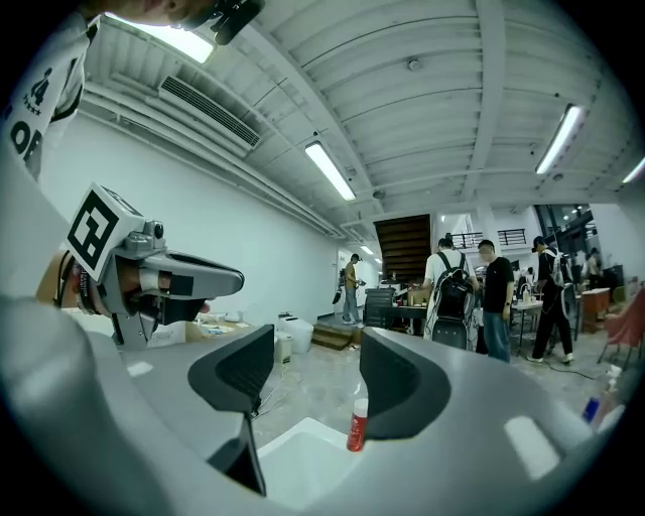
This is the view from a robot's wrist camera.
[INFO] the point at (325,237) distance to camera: 152.1 in
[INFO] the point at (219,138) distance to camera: 47.3 in
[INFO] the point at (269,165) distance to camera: 80.6 in
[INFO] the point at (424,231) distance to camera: 124.7 in
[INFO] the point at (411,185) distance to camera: 88.5 in
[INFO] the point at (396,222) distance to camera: 129.7 in
